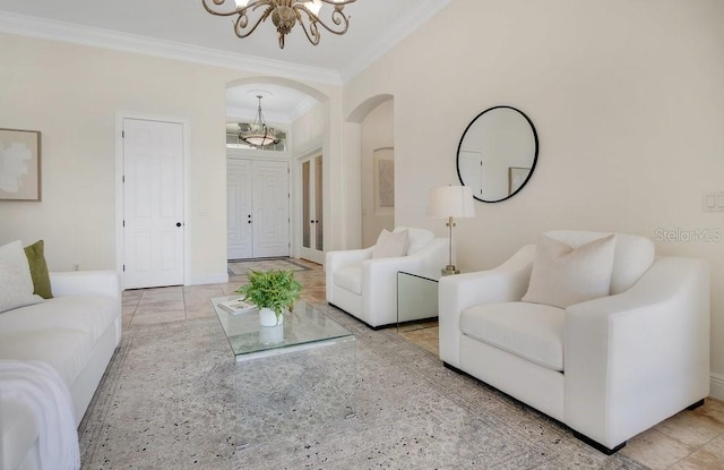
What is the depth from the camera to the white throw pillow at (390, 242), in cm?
378.1
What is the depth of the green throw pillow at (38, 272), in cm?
245.5
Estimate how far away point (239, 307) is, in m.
2.578
